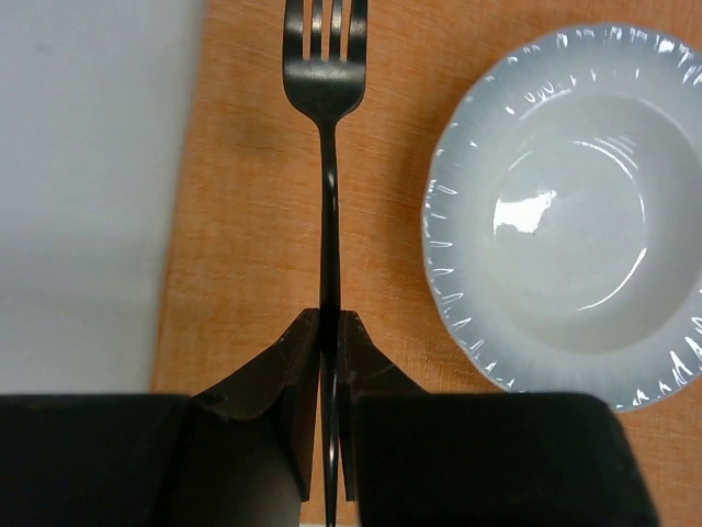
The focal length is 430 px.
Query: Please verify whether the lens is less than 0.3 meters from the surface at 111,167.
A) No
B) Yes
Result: B
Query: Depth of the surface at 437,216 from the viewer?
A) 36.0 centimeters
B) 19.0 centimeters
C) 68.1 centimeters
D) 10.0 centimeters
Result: B
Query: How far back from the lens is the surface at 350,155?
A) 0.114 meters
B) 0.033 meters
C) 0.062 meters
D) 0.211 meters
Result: D
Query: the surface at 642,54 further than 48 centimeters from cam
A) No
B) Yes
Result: A
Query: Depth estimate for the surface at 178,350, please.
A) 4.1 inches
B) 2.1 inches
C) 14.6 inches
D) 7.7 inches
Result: D
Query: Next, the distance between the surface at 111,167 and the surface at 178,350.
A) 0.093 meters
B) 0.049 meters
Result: A
